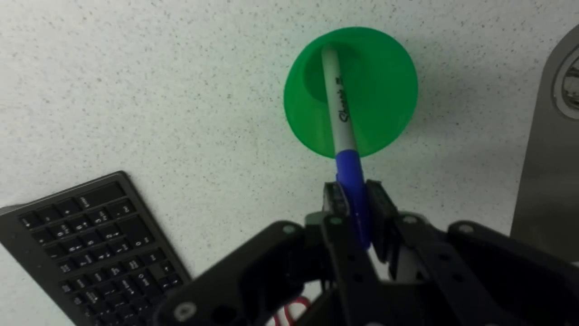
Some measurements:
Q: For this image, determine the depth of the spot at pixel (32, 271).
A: Roughly 327mm.
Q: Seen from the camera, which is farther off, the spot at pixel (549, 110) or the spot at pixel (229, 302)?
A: The spot at pixel (549, 110) is deeper.
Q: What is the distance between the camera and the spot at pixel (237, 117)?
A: Maybe 281mm.
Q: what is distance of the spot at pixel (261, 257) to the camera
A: I'd estimate 104mm.
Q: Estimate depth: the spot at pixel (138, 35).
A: Roughly 249mm.
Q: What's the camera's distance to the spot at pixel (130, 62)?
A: 258mm from the camera.
